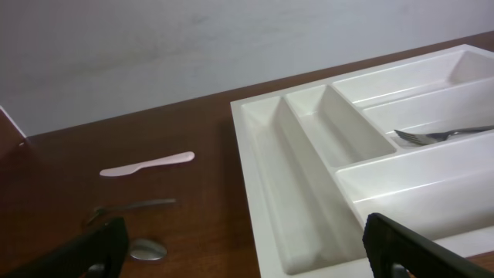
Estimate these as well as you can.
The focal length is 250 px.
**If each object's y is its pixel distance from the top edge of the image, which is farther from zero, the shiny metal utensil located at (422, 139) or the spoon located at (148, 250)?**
The spoon

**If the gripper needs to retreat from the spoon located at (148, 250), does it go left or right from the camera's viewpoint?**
Right

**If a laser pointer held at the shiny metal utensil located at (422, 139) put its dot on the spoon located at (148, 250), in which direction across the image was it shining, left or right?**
Left

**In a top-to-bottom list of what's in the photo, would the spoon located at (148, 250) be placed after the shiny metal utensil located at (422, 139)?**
Yes

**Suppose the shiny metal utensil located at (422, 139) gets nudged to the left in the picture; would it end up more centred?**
Yes

